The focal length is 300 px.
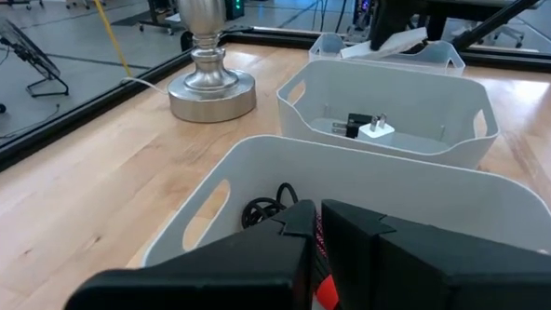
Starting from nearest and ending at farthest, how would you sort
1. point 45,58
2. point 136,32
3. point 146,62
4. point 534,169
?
point 534,169, point 45,58, point 146,62, point 136,32

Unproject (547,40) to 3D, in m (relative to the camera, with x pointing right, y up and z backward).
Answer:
(2.353, 0.990, -2.501)

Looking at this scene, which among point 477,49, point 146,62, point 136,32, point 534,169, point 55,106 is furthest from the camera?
point 136,32

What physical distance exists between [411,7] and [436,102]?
0.125m

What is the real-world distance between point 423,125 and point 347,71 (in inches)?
4.44

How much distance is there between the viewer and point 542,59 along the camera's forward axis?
558 millimetres

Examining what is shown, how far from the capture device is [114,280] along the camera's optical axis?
0.125 ft

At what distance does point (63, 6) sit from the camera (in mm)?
4019

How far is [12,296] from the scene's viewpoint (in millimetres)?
207

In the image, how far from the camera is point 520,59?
1.838 feet

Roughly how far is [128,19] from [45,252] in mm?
4267

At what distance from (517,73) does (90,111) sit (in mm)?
729

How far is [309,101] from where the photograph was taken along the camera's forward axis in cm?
37.5

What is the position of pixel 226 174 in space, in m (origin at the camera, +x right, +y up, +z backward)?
(-0.033, -0.013, -0.206)

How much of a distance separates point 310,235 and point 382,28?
393 millimetres

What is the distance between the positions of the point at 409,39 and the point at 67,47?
11.835 feet

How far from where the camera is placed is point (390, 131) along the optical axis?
0.300m

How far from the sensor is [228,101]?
39.9cm

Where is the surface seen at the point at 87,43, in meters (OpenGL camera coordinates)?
(-1.957, 1.161, -3.188)

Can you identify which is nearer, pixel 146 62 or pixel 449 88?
pixel 449 88

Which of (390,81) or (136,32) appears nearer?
(390,81)

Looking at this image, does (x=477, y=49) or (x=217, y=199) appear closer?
(x=217, y=199)

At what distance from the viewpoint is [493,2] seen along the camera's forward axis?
2.625 ft
